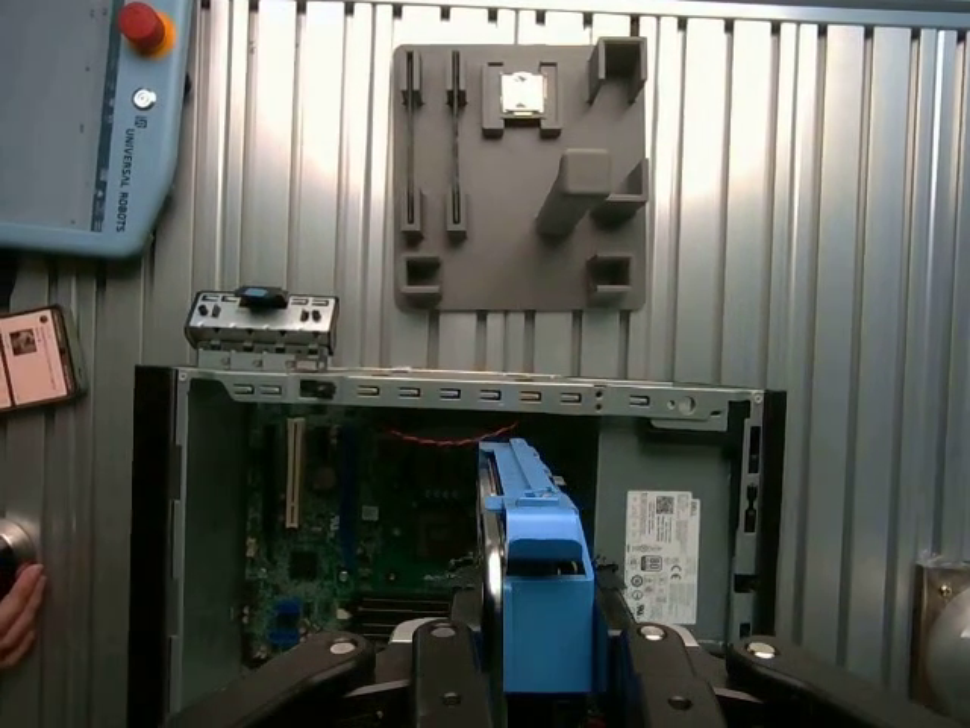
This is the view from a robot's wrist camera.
[request] Edge to edge, how wide is the grey fixture plate at column 516, row 166? Round it.
[reply] Just about 20 centimeters.
[request] Next: the grey fixture plate at column 516, row 166 or the blue carrier handle at column 538, row 584, which is closer to the camera?
[reply] The blue carrier handle.
[request] what depth is the teach pendant at column 84, row 120 at
Round it.
[reply] About 46 centimeters.
